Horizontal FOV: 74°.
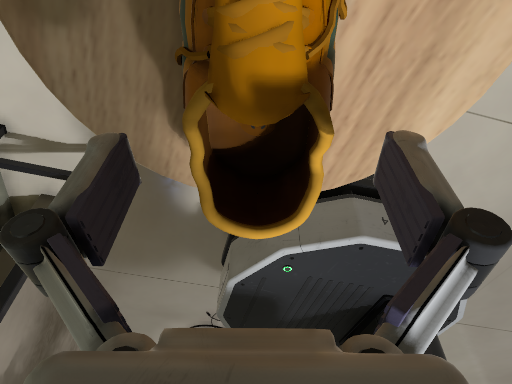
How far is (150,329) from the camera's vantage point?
4.592 feet

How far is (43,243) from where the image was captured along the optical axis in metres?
0.09

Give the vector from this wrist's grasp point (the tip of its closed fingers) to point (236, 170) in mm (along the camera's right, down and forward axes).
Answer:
(-13, -1, 98)

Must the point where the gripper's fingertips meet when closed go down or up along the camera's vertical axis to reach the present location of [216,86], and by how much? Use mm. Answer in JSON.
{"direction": "up", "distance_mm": 25}

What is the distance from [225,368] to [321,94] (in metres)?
0.11

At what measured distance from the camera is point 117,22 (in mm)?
183

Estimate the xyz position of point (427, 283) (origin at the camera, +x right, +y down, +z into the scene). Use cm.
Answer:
(4.0, 2.1, 7.9)

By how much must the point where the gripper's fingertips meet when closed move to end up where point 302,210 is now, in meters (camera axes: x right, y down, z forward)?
(0.024, 0.024, 0.042)

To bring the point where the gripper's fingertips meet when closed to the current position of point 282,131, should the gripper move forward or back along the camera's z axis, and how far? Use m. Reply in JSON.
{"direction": "forward", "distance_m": 0.077}

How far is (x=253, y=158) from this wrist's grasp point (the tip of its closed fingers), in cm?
9.2

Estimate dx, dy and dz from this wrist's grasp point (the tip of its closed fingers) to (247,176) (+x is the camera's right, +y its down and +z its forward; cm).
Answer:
(-0.6, 0.3, 9.9)

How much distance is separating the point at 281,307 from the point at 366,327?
0.661 ft

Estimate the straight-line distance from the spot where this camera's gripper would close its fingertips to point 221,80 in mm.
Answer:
31

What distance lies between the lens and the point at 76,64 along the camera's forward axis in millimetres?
197

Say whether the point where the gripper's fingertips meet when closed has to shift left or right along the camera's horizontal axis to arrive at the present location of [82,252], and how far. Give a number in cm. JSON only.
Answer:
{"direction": "left", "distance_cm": 5.7}

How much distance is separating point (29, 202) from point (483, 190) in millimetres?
1177

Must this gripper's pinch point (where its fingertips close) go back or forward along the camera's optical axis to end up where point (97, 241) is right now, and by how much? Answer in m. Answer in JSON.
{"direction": "back", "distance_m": 0.029}

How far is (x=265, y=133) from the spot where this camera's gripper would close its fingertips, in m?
0.08

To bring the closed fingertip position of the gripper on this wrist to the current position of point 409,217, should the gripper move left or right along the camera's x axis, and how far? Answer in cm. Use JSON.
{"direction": "right", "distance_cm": 4.8}

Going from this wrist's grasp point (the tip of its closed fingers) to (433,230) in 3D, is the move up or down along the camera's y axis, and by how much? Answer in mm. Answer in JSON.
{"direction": "down", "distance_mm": 25}
